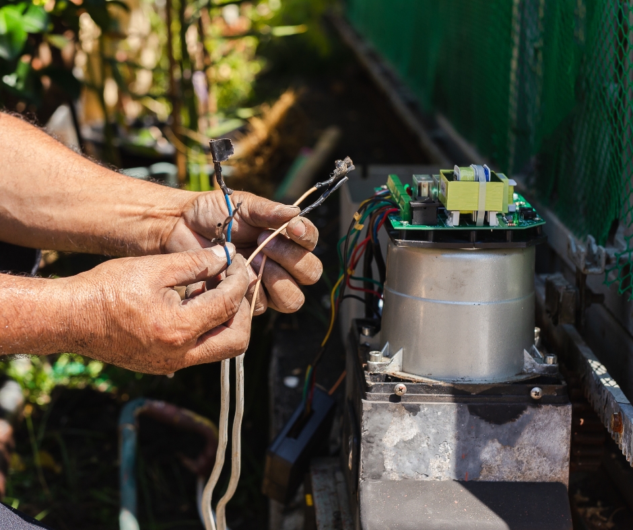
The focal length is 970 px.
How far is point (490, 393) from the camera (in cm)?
69.0
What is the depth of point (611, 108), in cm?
77.9
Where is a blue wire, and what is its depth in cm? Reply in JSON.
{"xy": [230, 221], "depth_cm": 69.5}
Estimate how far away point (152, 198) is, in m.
0.817
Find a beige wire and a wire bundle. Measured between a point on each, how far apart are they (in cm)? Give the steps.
Beige wire: at (279, 229), depth: about 71.3 cm
Wire bundle: at (347, 272), depth: about 77.8 cm
Offset in the image plane: about 6.1 cm
Depth offset = 77.8 - 71.3 = 6.5 cm
Total distance = sqrt(offset in the image plane^2 + depth offset^2) = sqrt(6.1^2 + 6.5^2) = 8.9 cm
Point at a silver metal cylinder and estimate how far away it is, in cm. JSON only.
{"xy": [459, 311], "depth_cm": 68.1}
